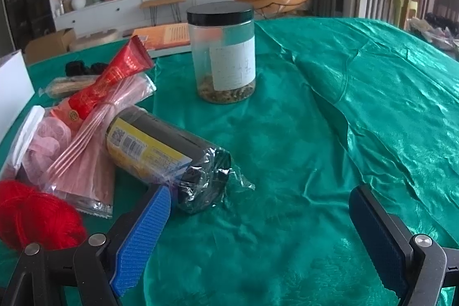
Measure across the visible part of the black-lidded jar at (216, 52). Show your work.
True span ~ 8.0 cm
Edge pixels: (192, 55), (255, 49)
Span in pixels = sqrt((255 - 192)**2 + (55 - 49)**2) = 63 px
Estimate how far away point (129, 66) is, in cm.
25.3
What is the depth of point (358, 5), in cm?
224.8
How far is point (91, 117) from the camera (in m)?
0.23
